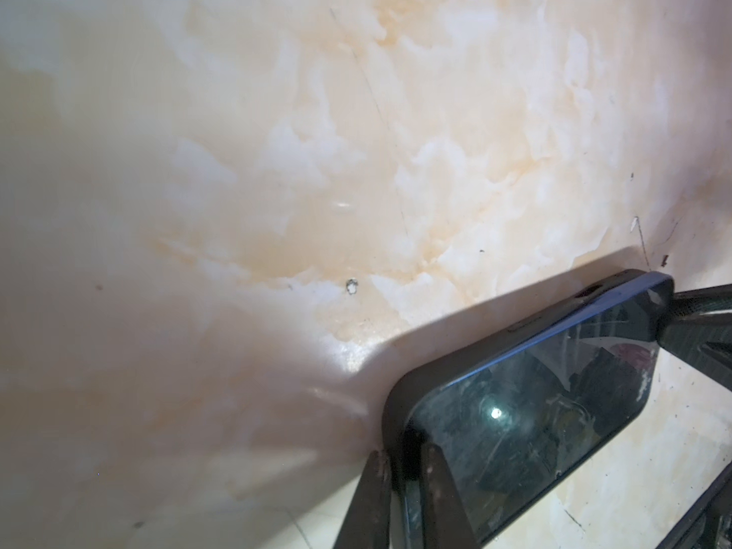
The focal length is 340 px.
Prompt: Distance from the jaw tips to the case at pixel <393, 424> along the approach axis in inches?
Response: 0.2 inches

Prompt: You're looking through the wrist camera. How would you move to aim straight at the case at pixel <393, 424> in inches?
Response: Left by 0.1 inches, then up by 0.5 inches

